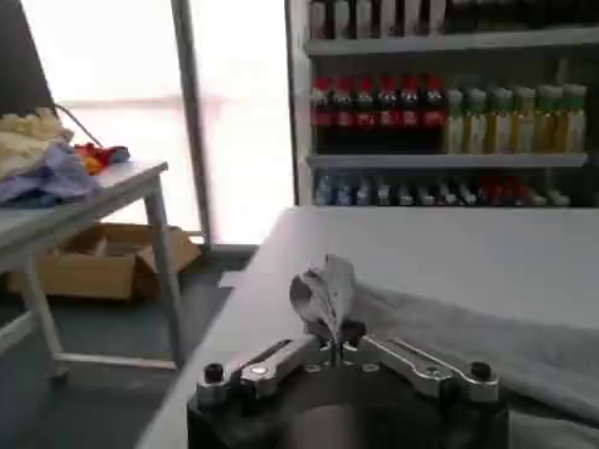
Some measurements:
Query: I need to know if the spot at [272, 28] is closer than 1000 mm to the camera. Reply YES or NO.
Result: NO
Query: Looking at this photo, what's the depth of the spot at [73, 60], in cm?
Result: The spot at [73, 60] sits about 207.7 cm away.
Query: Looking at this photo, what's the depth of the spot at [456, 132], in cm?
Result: The camera is 127.8 cm from the spot at [456, 132].
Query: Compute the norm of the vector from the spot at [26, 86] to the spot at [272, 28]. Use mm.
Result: Straight line: 1146 mm.
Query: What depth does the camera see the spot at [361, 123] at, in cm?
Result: The depth is 131.4 cm.
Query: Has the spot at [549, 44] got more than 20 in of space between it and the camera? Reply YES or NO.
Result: YES
